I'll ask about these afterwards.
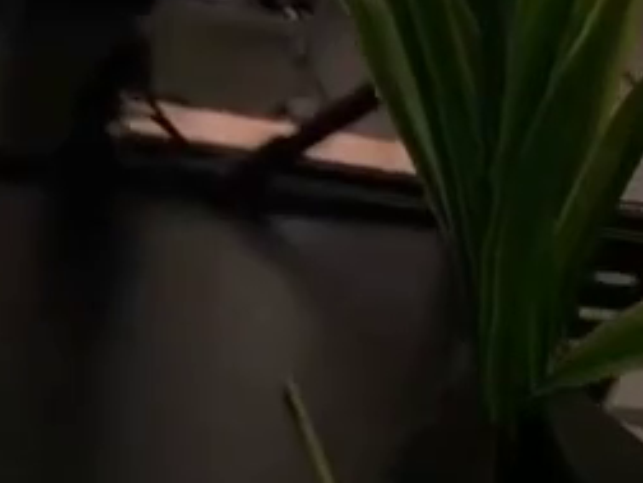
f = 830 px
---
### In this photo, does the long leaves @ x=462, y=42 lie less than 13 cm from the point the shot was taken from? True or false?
true

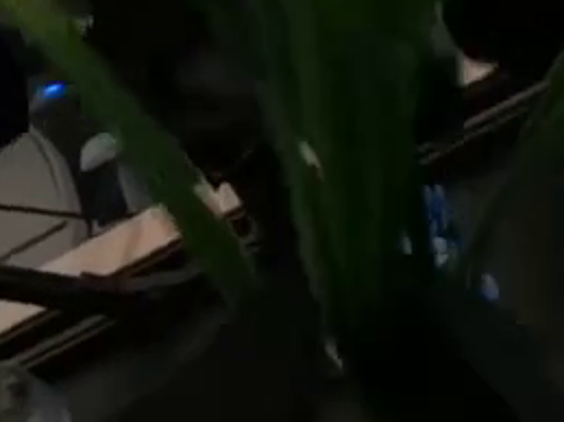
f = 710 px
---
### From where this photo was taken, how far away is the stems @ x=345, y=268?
Seen from the camera, the stems @ x=345, y=268 lie at a depth of 9.5 cm.

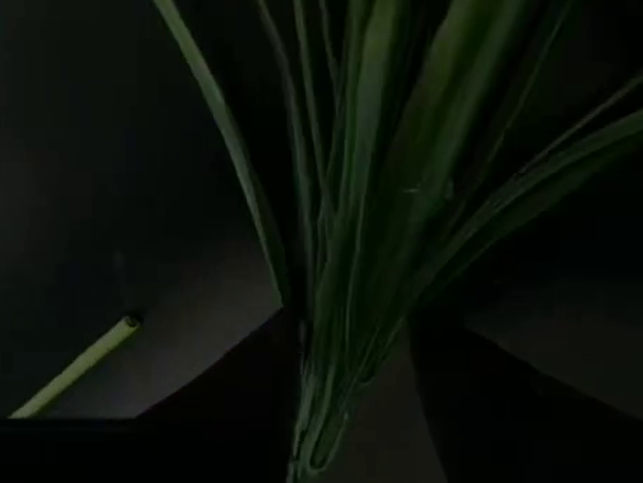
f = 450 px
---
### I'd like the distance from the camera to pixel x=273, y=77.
The camera is separated from pixel x=273, y=77 by 8.3 cm.

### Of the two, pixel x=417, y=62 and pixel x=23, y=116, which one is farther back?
Between pixel x=417, y=62 and pixel x=23, y=116, the greater distance from the camera belongs to pixel x=23, y=116.

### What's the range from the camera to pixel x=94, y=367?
The distance between the camera and pixel x=94, y=367 comes out to 12.9 cm.

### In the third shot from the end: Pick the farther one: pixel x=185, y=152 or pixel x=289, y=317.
Between pixel x=289, y=317 and pixel x=185, y=152, the one that lies farther from the camera is pixel x=185, y=152.

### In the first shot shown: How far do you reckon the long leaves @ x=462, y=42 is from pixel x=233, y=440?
In the real scene, the long leaves @ x=462, y=42 and pixel x=233, y=440 are separated by 43.9 cm, point to point.

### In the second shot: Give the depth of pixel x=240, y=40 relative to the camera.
From where the picture was taken, pixel x=240, y=40 is about 10.6 cm away.

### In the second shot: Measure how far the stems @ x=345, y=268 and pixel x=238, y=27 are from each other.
From the stems @ x=345, y=268 to pixel x=238, y=27 it is 4.0 cm.

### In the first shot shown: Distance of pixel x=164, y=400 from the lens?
The range from the camera to pixel x=164, y=400 is 52.9 cm.

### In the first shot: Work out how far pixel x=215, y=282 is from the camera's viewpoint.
The z-distance from the camera to pixel x=215, y=282 is 64.8 cm.

